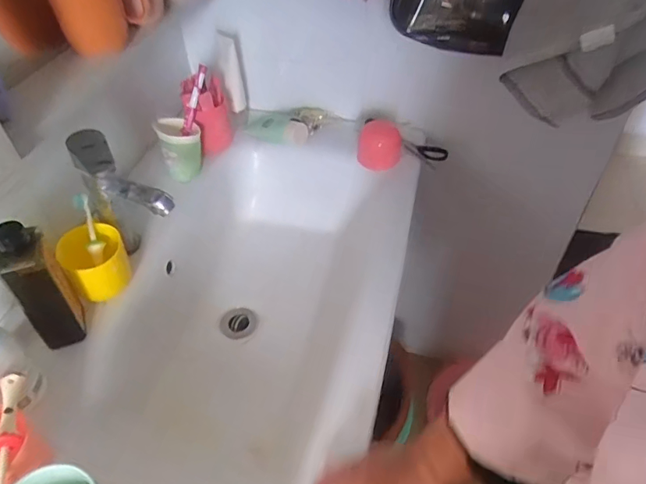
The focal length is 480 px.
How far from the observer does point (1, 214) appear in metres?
0.602

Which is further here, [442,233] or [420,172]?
[442,233]

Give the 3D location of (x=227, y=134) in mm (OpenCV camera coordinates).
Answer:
(-172, -193, 857)

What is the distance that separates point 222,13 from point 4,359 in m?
0.671

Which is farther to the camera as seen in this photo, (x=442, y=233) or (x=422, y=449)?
(x=442, y=233)

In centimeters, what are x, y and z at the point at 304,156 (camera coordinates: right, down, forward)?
(-3.5, -16.4, 91.1)

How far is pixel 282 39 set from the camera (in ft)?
2.945

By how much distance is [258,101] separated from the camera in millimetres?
1079

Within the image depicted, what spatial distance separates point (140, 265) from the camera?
2.296 feet

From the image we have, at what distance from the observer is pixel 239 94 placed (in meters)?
0.925

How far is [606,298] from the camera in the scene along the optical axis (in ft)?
0.994

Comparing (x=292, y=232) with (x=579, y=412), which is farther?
(x=292, y=232)

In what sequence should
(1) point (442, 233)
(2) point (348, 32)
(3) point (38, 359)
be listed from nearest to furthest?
(3) point (38, 359)
(2) point (348, 32)
(1) point (442, 233)

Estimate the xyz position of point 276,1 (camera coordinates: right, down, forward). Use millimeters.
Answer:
(-78, -407, 804)

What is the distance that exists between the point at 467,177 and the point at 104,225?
2.076 feet

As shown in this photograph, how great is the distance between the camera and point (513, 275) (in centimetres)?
115.9

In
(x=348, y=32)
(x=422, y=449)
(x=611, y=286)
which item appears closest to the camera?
(x=611, y=286)

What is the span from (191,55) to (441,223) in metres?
0.628

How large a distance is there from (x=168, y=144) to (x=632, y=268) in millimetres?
692

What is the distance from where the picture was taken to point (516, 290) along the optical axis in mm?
1188

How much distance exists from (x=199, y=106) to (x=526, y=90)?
511 millimetres

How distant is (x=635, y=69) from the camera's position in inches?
24.98

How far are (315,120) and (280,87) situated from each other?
0.163 m
